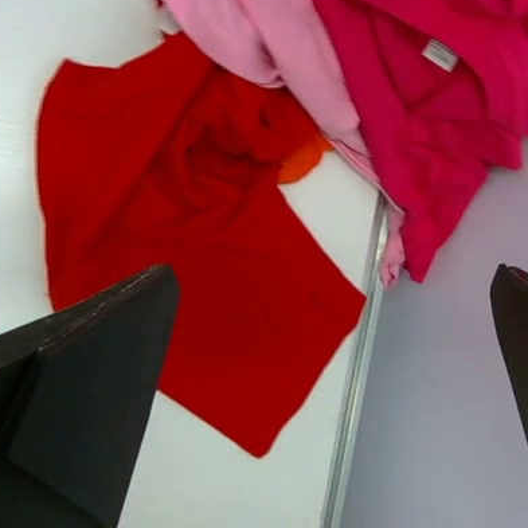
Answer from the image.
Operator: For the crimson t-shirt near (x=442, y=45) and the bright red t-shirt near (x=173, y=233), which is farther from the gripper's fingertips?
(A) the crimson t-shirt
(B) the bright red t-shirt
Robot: (A)
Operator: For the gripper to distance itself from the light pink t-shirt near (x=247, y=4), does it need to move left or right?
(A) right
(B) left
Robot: (A)
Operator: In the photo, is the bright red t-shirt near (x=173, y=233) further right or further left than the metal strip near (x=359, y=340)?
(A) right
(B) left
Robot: (B)
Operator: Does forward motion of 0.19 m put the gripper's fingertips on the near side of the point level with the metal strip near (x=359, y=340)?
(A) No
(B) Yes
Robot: (A)
